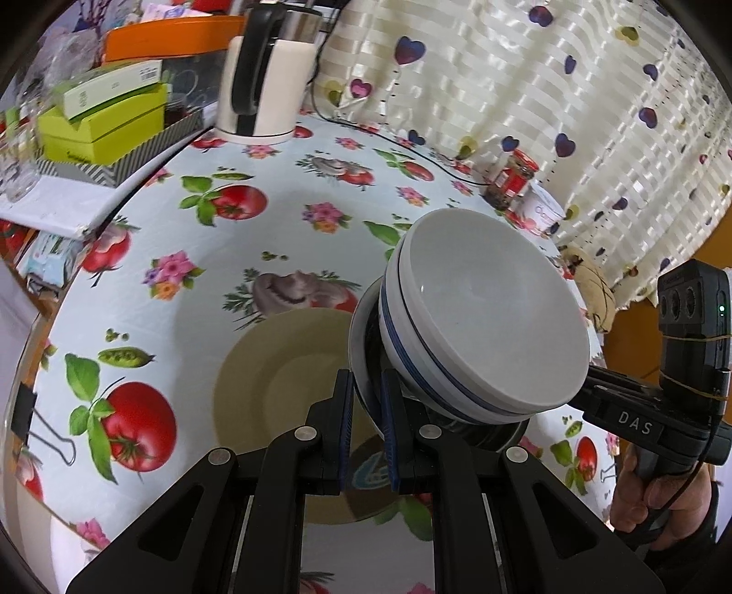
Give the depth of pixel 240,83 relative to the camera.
23.4 cm
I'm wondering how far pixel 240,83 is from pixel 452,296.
34.2 cm
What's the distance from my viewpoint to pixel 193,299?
20.6 cm
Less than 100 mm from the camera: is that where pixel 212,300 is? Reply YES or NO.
NO
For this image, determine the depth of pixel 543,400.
9.4 cm
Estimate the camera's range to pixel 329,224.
31.0 cm
